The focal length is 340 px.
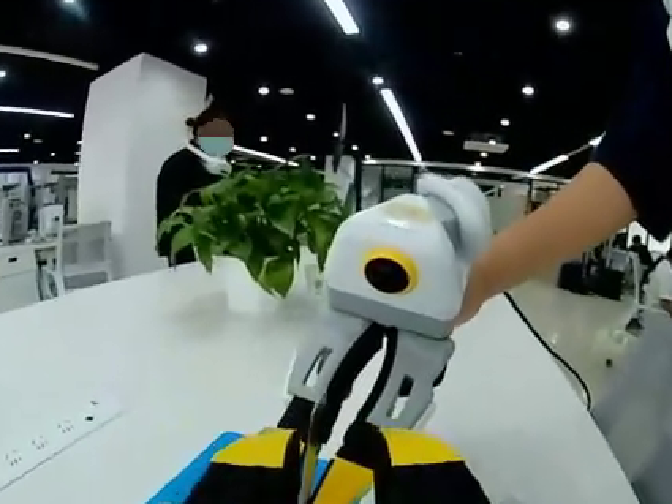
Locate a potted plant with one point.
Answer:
(256,223)

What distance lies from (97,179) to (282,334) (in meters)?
3.305

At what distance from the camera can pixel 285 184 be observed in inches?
27.51

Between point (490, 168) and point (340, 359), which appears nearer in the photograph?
point (340, 359)

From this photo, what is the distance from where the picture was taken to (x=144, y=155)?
2783 mm

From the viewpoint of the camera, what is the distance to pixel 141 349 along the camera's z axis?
46.9cm

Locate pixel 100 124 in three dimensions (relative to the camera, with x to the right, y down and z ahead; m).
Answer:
(-2.465, -1.418, 2.697)

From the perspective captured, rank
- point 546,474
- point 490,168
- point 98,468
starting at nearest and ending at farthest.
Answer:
point 98,468 → point 546,474 → point 490,168

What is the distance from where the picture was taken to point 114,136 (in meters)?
2.632

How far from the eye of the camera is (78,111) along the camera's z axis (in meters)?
3.498

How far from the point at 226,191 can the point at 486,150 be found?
232.46 inches

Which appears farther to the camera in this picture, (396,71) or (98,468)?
(396,71)

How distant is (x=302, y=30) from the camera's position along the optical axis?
9.339ft

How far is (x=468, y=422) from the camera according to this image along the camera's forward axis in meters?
0.336

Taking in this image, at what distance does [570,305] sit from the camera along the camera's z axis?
421.1cm

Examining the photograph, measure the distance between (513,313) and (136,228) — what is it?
311.8cm

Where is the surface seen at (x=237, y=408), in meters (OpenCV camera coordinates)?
(-0.117, 0.183, 0.351)

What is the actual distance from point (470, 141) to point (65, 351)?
242.45 inches
